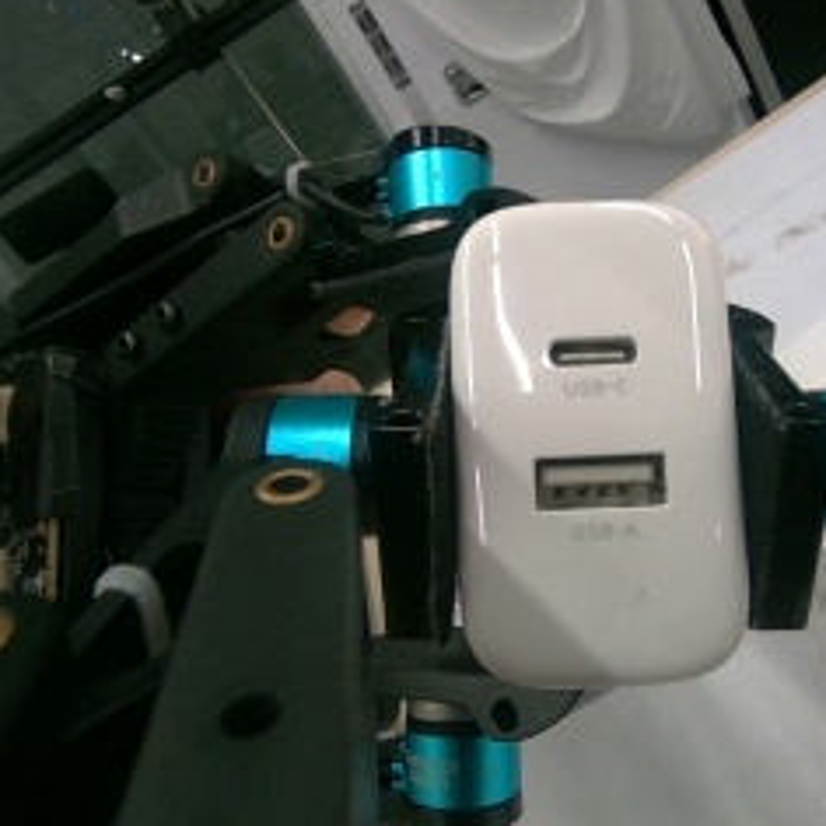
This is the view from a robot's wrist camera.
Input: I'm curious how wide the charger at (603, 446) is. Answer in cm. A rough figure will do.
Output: Somewhere near 3cm.
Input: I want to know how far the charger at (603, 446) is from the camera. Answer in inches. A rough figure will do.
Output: Roughly 3in.
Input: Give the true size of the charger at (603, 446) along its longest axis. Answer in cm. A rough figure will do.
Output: around 5cm
